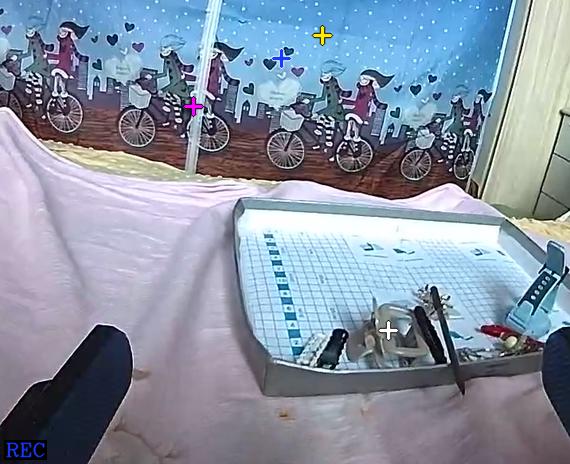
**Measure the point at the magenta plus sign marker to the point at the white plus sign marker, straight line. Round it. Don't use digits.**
eighty-eight centimetres

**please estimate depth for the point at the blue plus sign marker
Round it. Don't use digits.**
one hundred seven centimetres

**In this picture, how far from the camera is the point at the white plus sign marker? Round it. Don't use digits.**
thirty-six centimetres

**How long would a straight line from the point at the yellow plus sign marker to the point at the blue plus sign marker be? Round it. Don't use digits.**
eleven centimetres

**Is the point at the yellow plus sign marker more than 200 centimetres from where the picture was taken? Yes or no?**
no

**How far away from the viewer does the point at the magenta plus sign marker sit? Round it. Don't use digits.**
one hundred eleven centimetres

